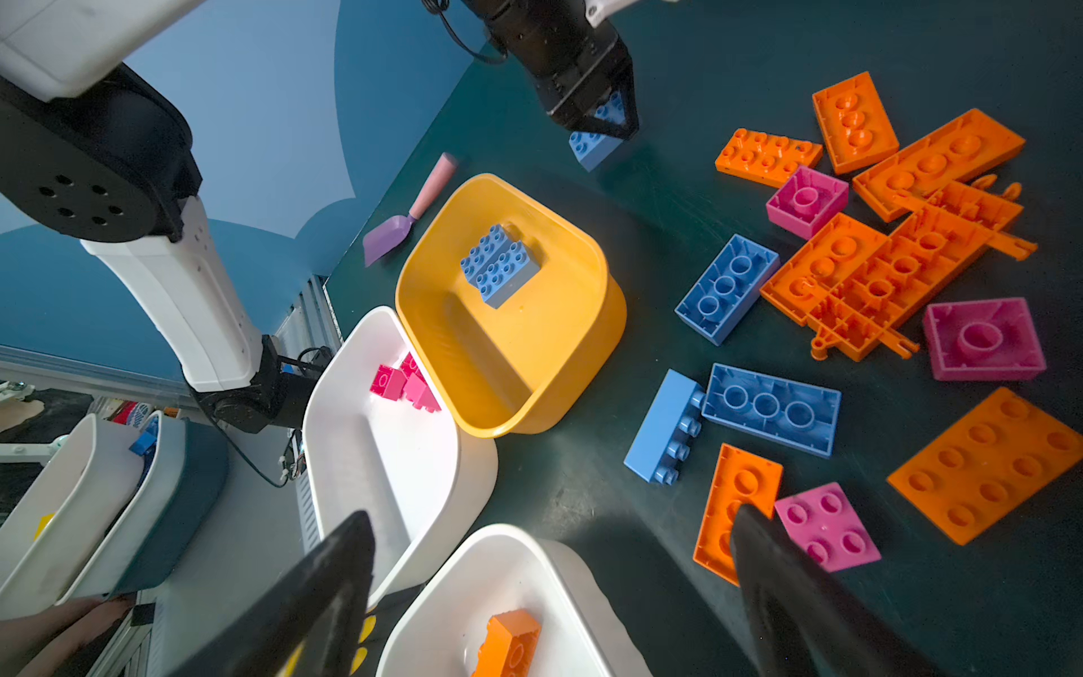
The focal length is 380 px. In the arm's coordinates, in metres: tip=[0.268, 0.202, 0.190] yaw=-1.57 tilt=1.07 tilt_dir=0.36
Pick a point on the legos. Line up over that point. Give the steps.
Legos: at (827, 525)
Where the gripper would land: (698, 527)
Error right in the image ≈ 0.062 m
Error up in the image ≈ 0.000 m
Image right, in the arm's axes = (cos(yaw), sin(yaw)) = (cos(-1.57), sin(-1.57)) = (0.001, -1.000)
Image up, in the arm's axes = (-sin(yaw), cos(yaw)) = (1.000, 0.001)
Move = error right * image right + error up * image up = 0.062 * (0.001, -1.000) + 0.000 * (1.000, 0.001) = (0.000, -0.062) m
Goal = tip + move = (0.268, 0.202) + (0.000, -0.062) = (0.268, 0.140) m
Distance to move = sqrt(0.000^2 + (-0.062)^2) = 0.062 m
Lined up before moving (within 0.02 m)? 0.062 >= 0.02, so no
